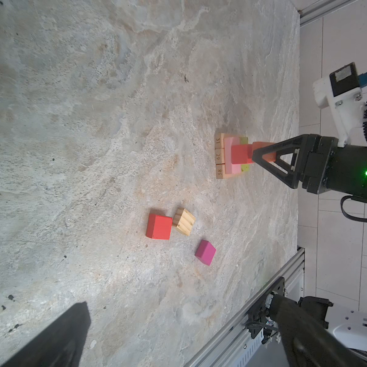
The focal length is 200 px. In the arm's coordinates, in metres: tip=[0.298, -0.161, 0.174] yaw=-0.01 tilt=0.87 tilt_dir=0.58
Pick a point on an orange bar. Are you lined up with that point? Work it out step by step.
Orange bar: pixel (270, 157)
Going straight down, the gripper lands at: (69, 246)
Error right in the picture ≈ 0.280 m
Error up in the picture ≈ 0.103 m
Picture right, in the arm's axes = (cos(yaw), sin(yaw)) = (cos(-0.01), sin(-0.01)) = (1.000, -0.010)
Picture up, in the arm's axes = (-sin(yaw), cos(yaw)) = (0.010, 1.000)
Move = error right × picture right + error up × picture up = 0.280 × (1.000, -0.010) + 0.103 × (0.010, 1.000) = (0.281, 0.100) m
Target = tip + move = (0.298, -0.161) + (0.281, 0.100) = (0.579, -0.061) m
Distance to move = √(0.281² + 0.100²) = 0.298 m
Lined up (within 0.02 m)? 0.298 ≥ 0.02, so no
